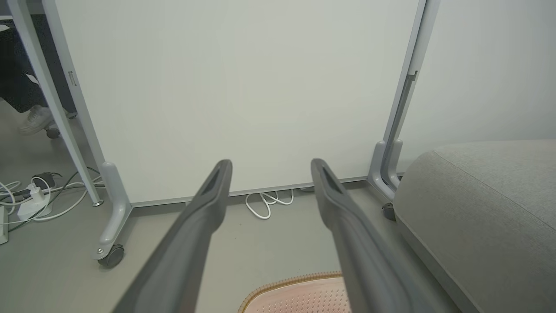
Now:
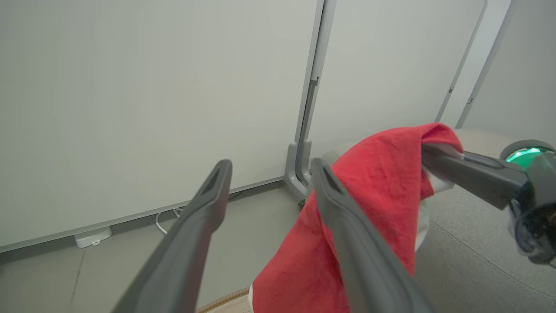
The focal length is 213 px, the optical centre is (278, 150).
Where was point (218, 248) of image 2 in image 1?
[299, 235]
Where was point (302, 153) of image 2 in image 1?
[391, 154]
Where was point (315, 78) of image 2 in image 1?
[413, 72]
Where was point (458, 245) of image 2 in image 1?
out of view
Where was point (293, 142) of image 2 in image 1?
[382, 141]
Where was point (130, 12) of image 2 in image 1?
[248, 18]
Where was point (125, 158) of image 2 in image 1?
[231, 143]
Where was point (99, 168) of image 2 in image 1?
[211, 150]
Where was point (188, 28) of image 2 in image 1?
[292, 28]
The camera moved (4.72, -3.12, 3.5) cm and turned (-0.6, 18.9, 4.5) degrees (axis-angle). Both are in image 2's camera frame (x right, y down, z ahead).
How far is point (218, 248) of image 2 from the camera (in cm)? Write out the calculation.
Same point in image 1: (299, 235)
Lens distortion: small
With the camera's turn undone = (299, 235) rotated by (0.6, -18.9, -4.5) degrees = (235, 235)
Disparity in x = 235 - 218 = 17 px
Pixels from centre = 235 - 278 = -43 px
Depth = (focal length * move right - pixels from centre * move ahead) / disparity = (213 * 4.72 - (-43) * 3.5) / 17 = (1005.36 - (-150.5)) / 17 = 1155.86 / 17 = 68.0 cm
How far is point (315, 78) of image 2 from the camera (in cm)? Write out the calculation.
Same point in image 1: (413, 72)
Lens distortion: small
With the camera's turn undone = (413, 72) rotated by (0.6, -18.9, -4.5) degrees = (324, 73)
Disparity in x = 324 - 315 = 9 px, too small to triangulate
Estimated depth ~ 79.0 cm
